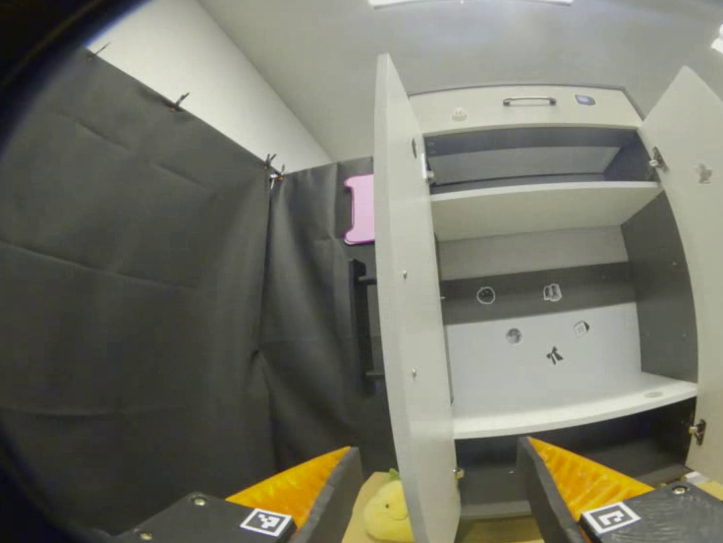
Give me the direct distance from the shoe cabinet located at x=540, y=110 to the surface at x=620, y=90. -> About 259 millimetres
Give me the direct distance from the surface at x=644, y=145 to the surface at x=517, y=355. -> About 633 millimetres
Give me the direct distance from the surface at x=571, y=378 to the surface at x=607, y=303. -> About 232 millimetres
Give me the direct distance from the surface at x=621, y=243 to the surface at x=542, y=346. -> About 376 millimetres
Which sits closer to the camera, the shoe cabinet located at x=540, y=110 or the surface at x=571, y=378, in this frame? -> The shoe cabinet located at x=540, y=110
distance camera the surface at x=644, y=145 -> About 403 millimetres
